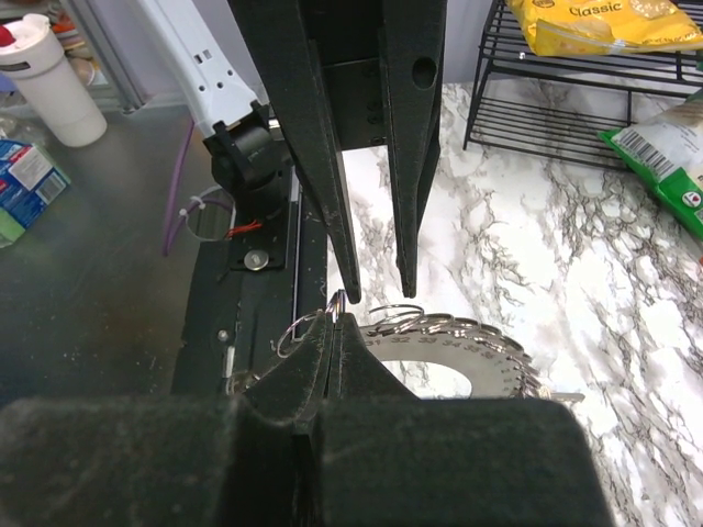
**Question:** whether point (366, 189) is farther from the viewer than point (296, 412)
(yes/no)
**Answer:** yes

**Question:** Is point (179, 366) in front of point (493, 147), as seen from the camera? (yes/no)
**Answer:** yes

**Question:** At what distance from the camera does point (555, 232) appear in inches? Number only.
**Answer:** 20.7

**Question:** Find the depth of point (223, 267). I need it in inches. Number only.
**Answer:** 20.8

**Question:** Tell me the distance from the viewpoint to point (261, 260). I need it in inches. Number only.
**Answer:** 20.7

